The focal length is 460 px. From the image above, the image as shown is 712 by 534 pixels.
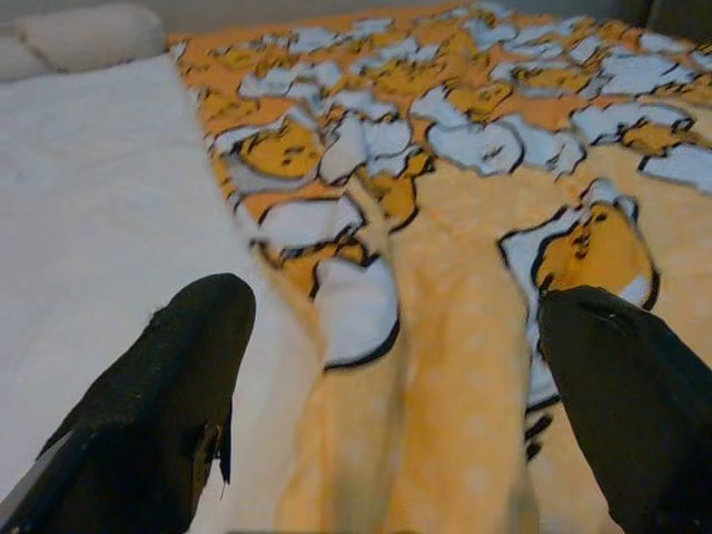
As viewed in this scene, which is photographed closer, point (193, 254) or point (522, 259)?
point (522, 259)

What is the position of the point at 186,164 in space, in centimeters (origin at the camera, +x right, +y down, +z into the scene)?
(-20.9, -12.8, 55.1)

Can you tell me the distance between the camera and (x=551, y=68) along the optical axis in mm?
733

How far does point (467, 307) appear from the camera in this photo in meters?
0.284

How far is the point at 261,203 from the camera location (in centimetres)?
45.0

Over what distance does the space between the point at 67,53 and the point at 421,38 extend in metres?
0.714

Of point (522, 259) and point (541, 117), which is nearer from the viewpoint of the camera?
point (522, 259)

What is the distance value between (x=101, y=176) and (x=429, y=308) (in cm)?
44.8

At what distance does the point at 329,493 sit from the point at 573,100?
0.599 meters

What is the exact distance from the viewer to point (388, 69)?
2.533 feet

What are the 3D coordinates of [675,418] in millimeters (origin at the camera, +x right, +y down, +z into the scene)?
(43, 20, 62)

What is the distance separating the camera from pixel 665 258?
341mm

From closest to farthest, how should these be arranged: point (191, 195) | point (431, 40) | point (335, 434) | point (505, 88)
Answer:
point (335, 434)
point (191, 195)
point (505, 88)
point (431, 40)

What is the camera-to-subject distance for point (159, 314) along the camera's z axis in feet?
0.265

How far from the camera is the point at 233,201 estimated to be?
0.470 meters

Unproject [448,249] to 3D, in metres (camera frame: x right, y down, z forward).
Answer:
(0.071, -0.016, 0.362)

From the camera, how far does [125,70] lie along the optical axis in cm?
89.1

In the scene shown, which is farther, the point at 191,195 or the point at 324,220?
the point at 191,195

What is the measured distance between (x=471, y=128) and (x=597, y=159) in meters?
0.149

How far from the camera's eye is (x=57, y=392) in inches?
11.69

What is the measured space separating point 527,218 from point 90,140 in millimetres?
582

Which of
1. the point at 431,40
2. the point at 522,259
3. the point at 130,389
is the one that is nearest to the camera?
the point at 130,389
